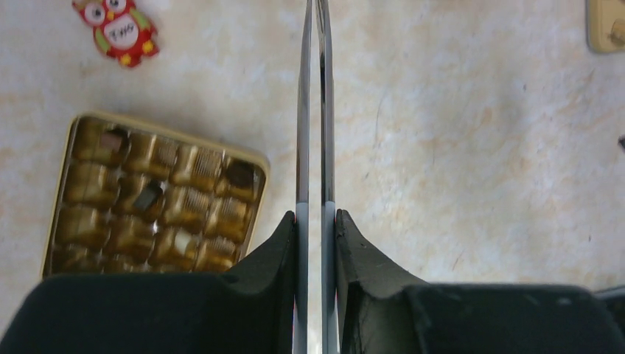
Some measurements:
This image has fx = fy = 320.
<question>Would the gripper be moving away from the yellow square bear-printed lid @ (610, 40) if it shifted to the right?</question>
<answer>no</answer>
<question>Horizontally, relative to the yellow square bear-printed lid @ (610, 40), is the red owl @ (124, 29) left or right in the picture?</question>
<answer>left</answer>
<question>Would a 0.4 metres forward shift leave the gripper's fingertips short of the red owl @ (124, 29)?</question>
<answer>no</answer>
